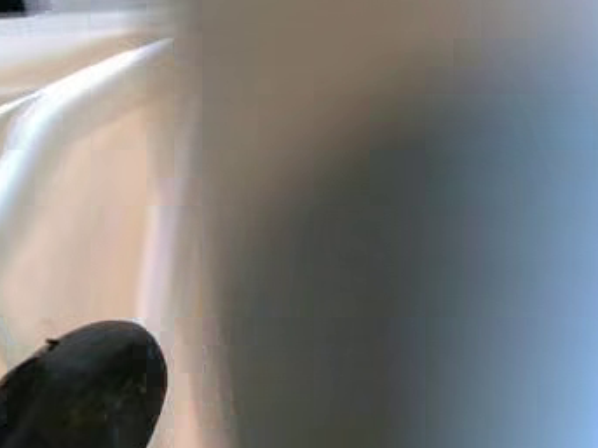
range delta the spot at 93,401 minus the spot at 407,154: 2.3 cm
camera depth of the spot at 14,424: 6.8 cm
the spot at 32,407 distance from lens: 7.1 cm
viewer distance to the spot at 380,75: 5.2 cm
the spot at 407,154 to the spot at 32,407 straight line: 4.6 cm
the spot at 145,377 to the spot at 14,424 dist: 2.2 cm
